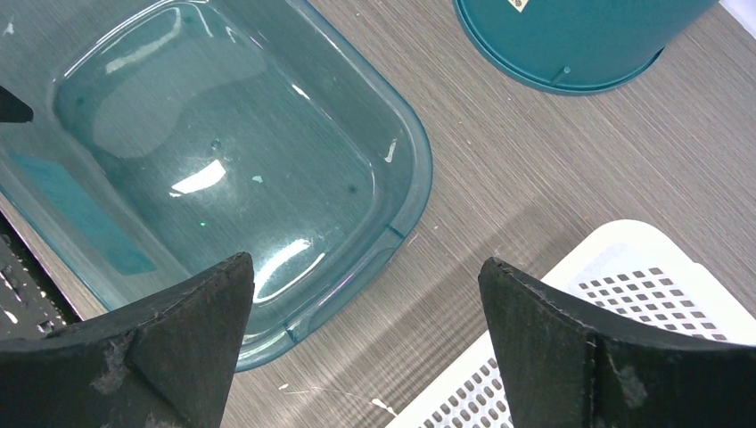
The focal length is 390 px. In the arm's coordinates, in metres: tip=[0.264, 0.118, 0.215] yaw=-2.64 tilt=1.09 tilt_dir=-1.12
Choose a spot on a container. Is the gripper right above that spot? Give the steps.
Container: at (573, 46)
Where the gripper would land: (351, 281)
Error right in the picture: about 0.192 m
Error up in the picture: about 0.202 m
Picture right, in the arm's axes = (cos(yaw), sin(yaw)) = (cos(-2.64), sin(-2.64)) = (-0.877, -0.481)
Picture up, in the arm's axes = (-sin(yaw), cos(yaw)) = (0.481, -0.877)
Move = error right * picture right + error up * picture up = 0.192 * (-0.877, -0.481) + 0.202 * (0.481, -0.877) = (-0.071, -0.270) m
New position = tip + move = (0.264, 0.118) + (-0.071, -0.270) = (0.193, -0.152) m
Length of the move = sqrt((-0.071)^2 + (-0.270)^2) = 0.279 m
Lined up (within 0.02 m)? 0.279 >= 0.02, so no
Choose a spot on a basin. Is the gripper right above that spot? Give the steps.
Basin: at (221, 140)
Where the gripper would land: (351, 281)
Error right in the picture: about -0.120 m
Error up in the picture: about 0.133 m
Picture right, in the arm's axes = (cos(yaw), sin(yaw)) = (cos(-2.64), sin(-2.64)) = (-0.877, -0.481)
Picture up, in the arm's axes = (-sin(yaw), cos(yaw)) = (0.481, -0.877)
Move = error right * picture right + error up * picture up = -0.120 * (-0.877, -0.481) + 0.133 * (0.481, -0.877) = (0.169, -0.059) m
New position = tip + move = (0.264, 0.118) + (0.169, -0.059) = (0.433, 0.059) m
Length of the move = sqrt(0.169^2 + (-0.059)^2) = 0.179 m
Lined up (within 0.02 m)? 0.179 >= 0.02, so no
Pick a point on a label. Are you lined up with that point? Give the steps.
Label: at (69, 198)
Where the gripper would land: (351, 281)
Error right in the picture: about -0.219 m
Error up in the picture: about 0.064 m
Picture right, in the arm's axes = (cos(yaw), sin(yaw)) = (cos(-2.64), sin(-2.64)) = (-0.877, -0.481)
Picture up, in the arm's axes = (-sin(yaw), cos(yaw)) = (0.481, -0.877)
Move = error right * picture right + error up * picture up = -0.219 * (-0.877, -0.481) + 0.064 * (0.481, -0.877) = (0.223, 0.049) m
New position = tip + move = (0.264, 0.118) + (0.223, 0.049) = (0.487, 0.167) m
Length of the move = sqrt(0.223^2 + 0.049^2) = 0.228 m
Lined up (within 0.02 m)? 0.228 >= 0.02, so no
